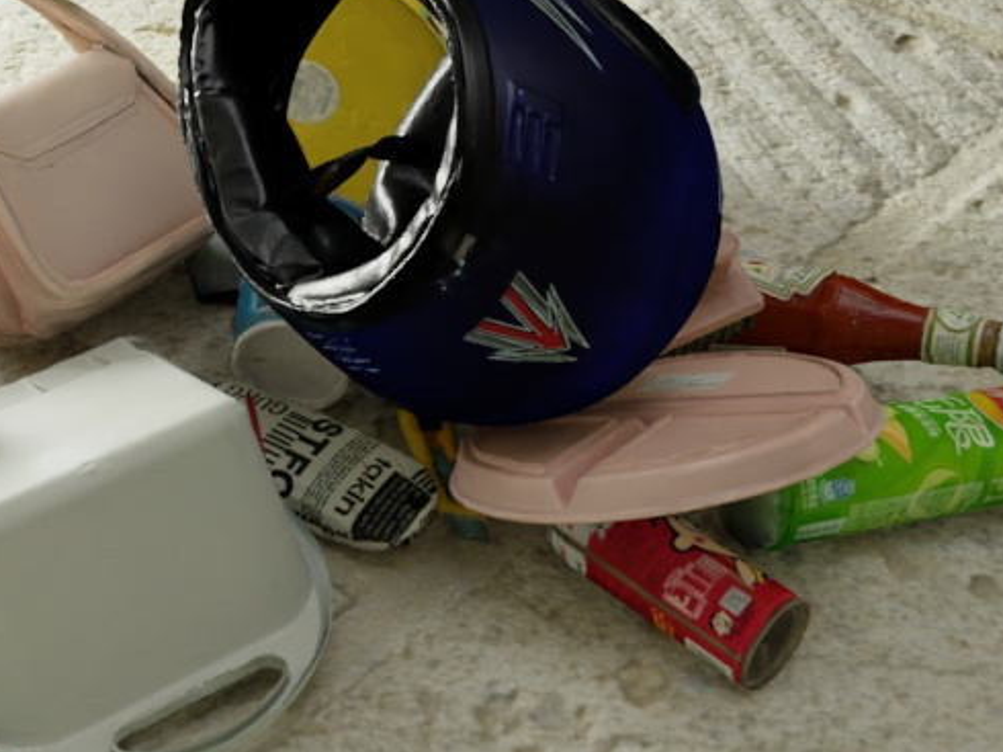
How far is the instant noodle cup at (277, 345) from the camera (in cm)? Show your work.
Edge pixels: (240, 287), (348, 394)
Actual size ≈ 9.1 cm
Size in pixels = sqrt((348 - 240)^2 + (394 - 287)^2) = 152 px
Focal length ≈ 1880 px
Distance from the camera = focal length * actual size / size in pixels = 1880 * 9.1 / 152 = 112.6 cm
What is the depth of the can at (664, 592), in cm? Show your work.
Edge pixels: (559, 527), (773, 678)
Actual size ≈ 13.5 cm
Size in pixels = sqrt((773 - 559)^2 + (678 - 527)^2) = 262 px
Distance from the camera = focal length * actual size / size in pixels = 1880 * 13.5 / 262 = 96.9 cm
